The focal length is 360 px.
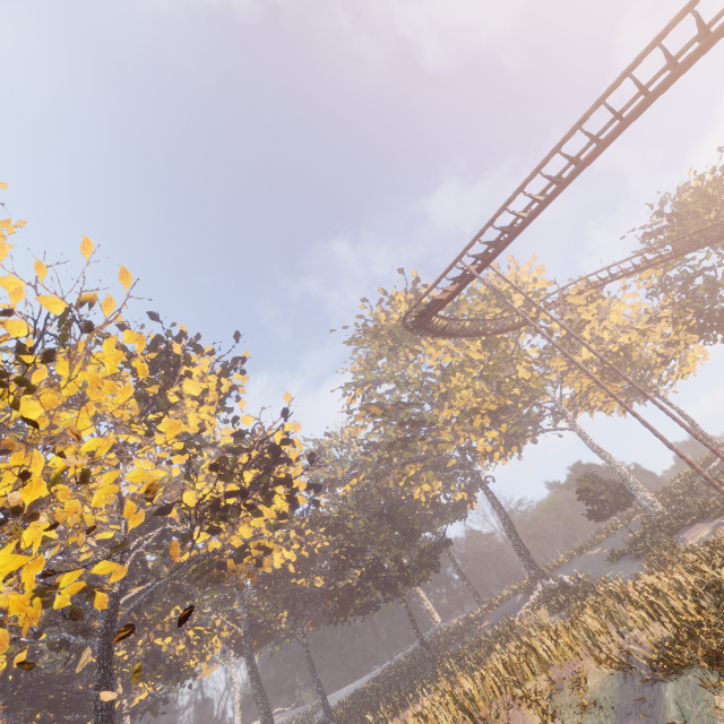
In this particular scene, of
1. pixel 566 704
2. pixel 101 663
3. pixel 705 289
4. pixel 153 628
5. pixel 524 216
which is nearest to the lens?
pixel 566 704

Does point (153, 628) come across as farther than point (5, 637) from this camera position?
Yes

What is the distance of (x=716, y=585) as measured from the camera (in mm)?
11070

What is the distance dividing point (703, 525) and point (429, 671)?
2593 centimetres

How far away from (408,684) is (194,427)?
34.0m

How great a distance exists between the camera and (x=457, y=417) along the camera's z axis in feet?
125

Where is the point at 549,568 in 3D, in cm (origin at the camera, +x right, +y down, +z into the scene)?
(2331, 2570, 4506)

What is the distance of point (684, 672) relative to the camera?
9273 mm

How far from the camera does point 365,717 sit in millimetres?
32781

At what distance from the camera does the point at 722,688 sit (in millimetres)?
8180

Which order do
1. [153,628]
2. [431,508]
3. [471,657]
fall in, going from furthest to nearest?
[431,508], [153,628], [471,657]

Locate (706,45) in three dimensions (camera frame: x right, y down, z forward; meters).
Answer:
(10.88, -9.99, 11.44)

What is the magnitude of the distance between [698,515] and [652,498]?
8120mm

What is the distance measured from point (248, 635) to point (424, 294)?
138ft

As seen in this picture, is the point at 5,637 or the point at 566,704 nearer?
the point at 5,637

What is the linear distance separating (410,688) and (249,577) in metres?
19.3

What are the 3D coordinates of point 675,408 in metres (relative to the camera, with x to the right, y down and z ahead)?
(34.25, 5.12, 39.50)

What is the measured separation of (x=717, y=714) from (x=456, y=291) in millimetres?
17405

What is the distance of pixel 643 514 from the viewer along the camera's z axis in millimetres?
35656

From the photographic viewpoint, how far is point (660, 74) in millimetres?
13109

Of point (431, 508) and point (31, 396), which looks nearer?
point (31, 396)

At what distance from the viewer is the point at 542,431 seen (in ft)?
139

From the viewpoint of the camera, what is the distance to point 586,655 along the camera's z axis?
13.2m
